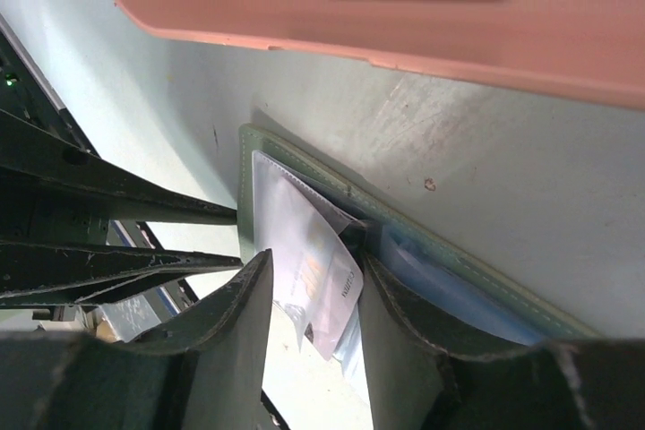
The pink tray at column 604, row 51 lies roughly 10.6 cm from the fingertips.
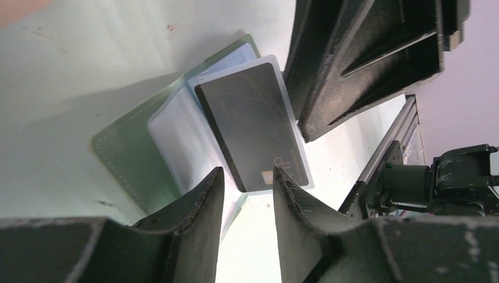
The black credit card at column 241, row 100 lies roughly 4.5 cm from the fingertips.
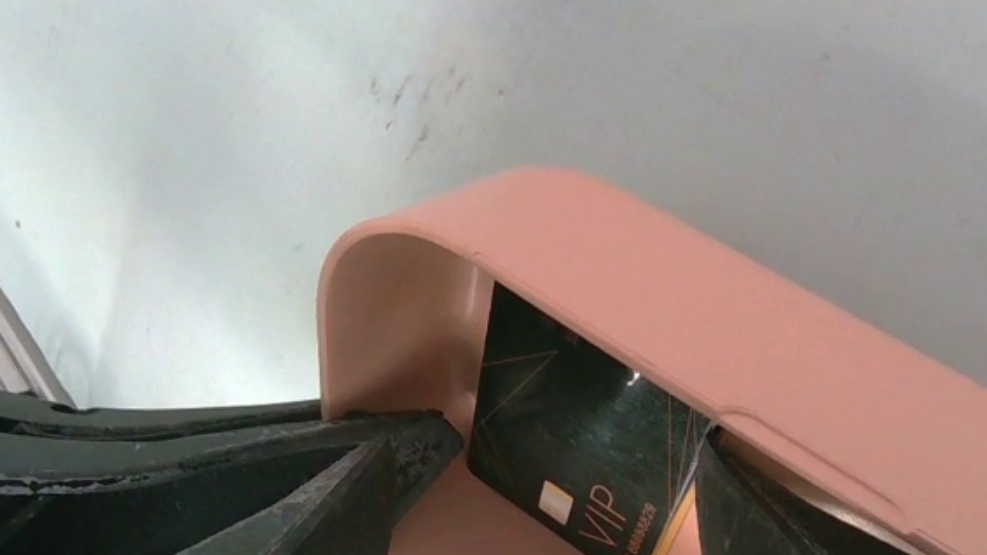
The black credit card lies roughly 1.7 cm from the fingertips.
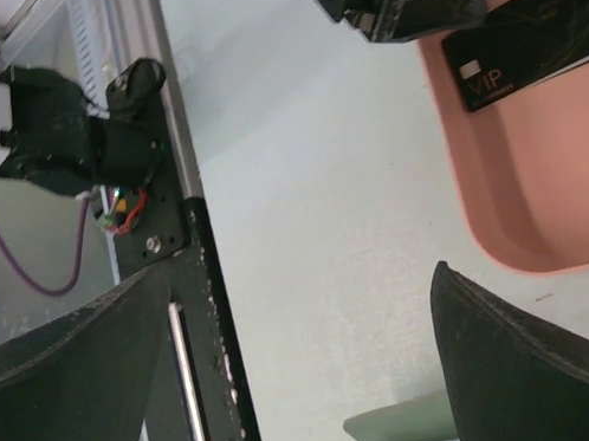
The pink tray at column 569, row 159 lies roughly 20.9 cm from the fingertips.
